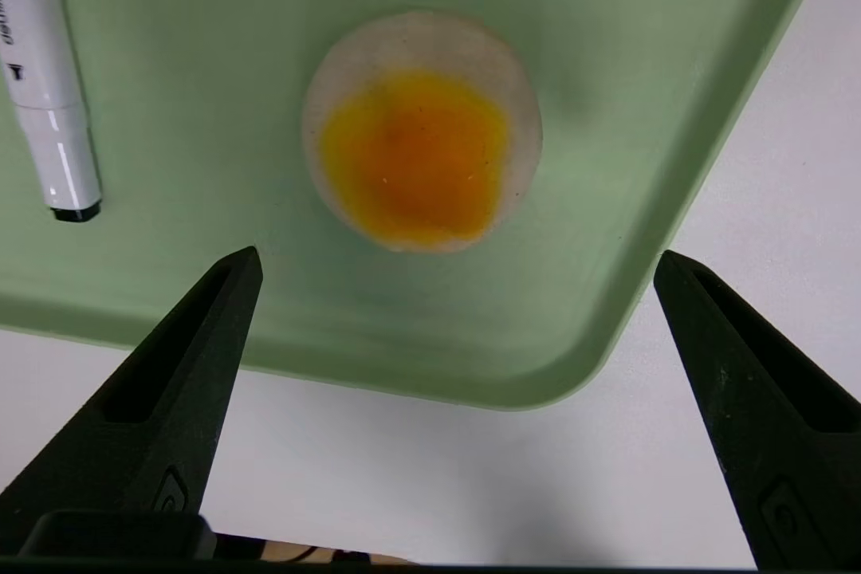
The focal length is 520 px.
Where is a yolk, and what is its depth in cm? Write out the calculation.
Pixel: (412, 144)
Edge pixels: (319, 142), (499, 171)
Apparent size = √((499 - 319)² + (171 - 142)²) = 182 px
Real size ≈ 4.8 cm
Depth = focal length · real size / apparent size = 520 · 4.8 / 182 = 13.7 cm
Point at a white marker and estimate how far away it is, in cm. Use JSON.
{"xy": [58, 126], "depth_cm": 14.5}
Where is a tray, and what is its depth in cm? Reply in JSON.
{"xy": [480, 328], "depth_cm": 20.0}
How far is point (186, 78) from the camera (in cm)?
15.1
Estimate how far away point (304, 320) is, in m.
0.199
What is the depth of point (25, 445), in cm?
24.2
